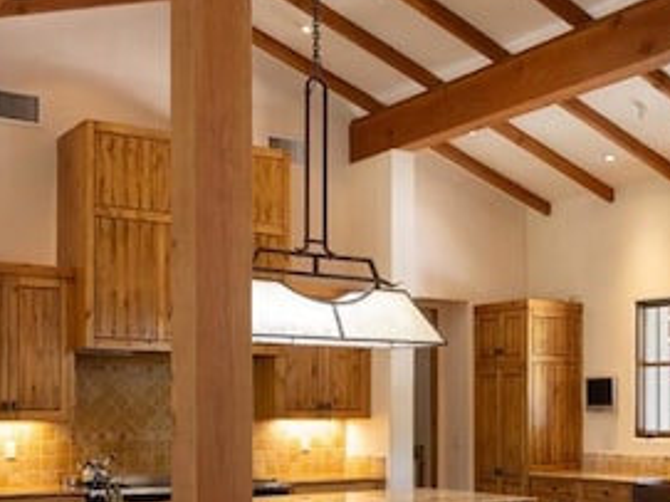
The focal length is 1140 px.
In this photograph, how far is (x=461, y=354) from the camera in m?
10.6

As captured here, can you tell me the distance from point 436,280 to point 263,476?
2.42 m

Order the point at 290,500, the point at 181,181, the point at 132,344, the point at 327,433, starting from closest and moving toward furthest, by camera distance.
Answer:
the point at 181,181 < the point at 290,500 < the point at 132,344 < the point at 327,433

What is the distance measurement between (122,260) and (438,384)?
3763 mm

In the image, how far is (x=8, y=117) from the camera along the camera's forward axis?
8.53 meters

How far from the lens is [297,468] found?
9.42 meters

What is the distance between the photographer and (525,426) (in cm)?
972

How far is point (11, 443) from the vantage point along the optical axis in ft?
26.9

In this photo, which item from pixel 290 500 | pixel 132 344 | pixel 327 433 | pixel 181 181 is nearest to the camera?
pixel 181 181

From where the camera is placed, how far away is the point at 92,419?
8544 millimetres

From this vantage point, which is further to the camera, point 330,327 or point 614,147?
point 614,147

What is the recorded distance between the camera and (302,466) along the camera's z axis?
9445mm

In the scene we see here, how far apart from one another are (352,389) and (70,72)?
3255mm

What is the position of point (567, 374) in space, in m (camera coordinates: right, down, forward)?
(2.08, 1.10, 10.04)

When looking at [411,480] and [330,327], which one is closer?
[330,327]

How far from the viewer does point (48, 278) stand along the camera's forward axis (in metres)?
8.20

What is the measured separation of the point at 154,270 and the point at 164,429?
50.9 inches

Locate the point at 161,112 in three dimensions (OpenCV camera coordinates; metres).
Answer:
(-1.32, -1.06, 9.12)

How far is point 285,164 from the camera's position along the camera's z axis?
8.89 meters

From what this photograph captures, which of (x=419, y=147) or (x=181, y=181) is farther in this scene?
(x=419, y=147)

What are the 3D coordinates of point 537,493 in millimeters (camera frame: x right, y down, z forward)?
(1740, 2083, 9633)

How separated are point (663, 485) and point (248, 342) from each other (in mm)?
5274

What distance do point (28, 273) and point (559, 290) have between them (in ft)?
15.6
